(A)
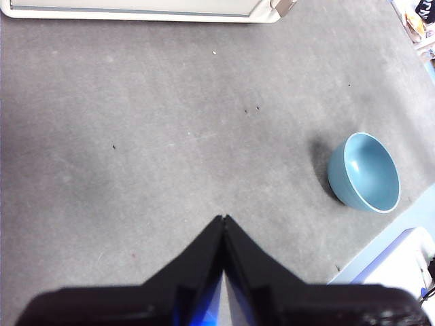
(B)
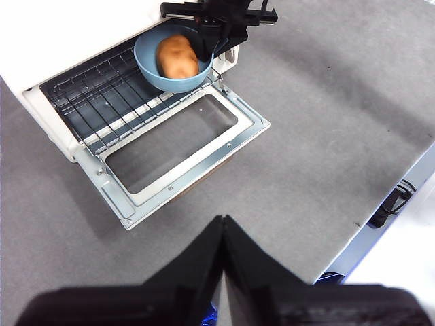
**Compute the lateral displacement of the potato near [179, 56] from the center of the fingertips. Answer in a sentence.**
Relative to the jaws, the side-to-side position of the potato near [179, 56] is 2.6 inches to the left.

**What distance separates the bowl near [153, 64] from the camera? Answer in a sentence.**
The distance from the camera to the bowl near [153, 64] is 19.5 inches.

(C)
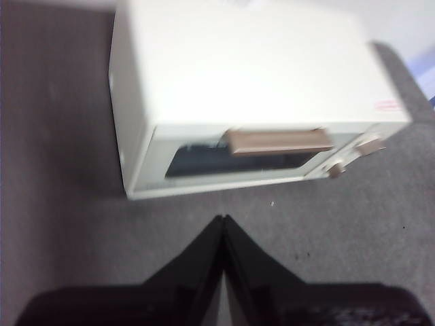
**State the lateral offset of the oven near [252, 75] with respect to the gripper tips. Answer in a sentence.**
The lateral shift required before the jaws line up with the oven near [252, 75] is 1.2 inches to the right.

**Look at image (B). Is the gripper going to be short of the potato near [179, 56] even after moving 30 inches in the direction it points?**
nope

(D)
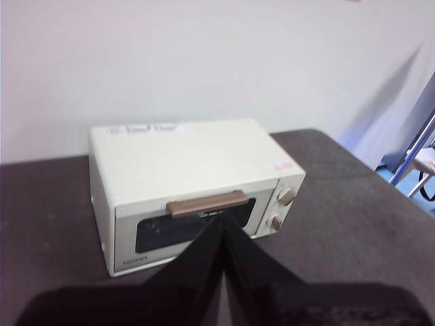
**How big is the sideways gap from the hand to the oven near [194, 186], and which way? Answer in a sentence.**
The left/right displacement of the oven near [194, 186] relative to the tool tip is 1.8 inches to the left.

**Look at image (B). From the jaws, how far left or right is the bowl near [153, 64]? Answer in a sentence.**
Relative to the jaws, the side-to-side position of the bowl near [153, 64] is 4.4 inches to the left.

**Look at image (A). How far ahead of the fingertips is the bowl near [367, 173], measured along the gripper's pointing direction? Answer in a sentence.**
Looking down the gripper's axis, the fingertips are behind the bowl near [367, 173] by 14.1 inches.

